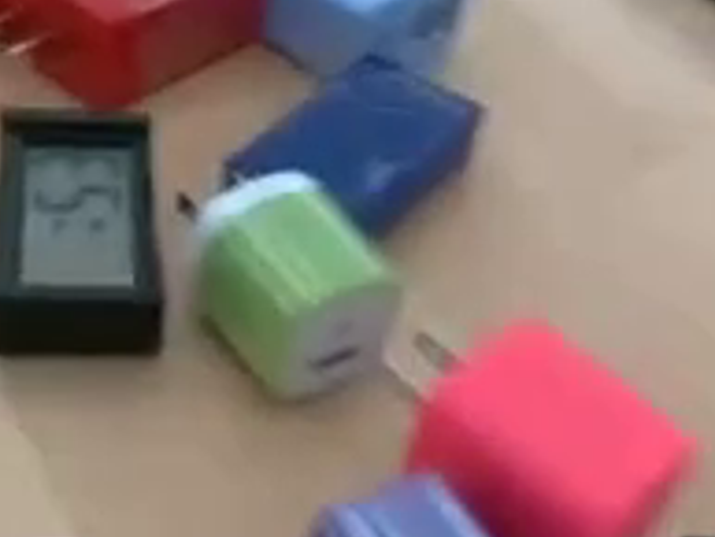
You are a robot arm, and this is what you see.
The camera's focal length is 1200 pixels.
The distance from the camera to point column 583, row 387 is 20.8 cm.
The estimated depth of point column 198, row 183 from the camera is 28.3 cm.
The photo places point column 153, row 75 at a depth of 29.9 cm.
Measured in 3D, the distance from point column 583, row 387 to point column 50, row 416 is 9.9 cm.
